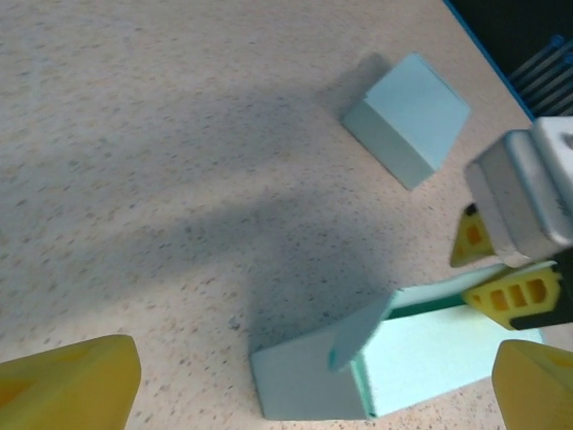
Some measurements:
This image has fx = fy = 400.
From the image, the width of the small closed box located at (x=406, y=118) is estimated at 4.1 in.
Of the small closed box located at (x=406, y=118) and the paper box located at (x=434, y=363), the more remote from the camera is the small closed box.
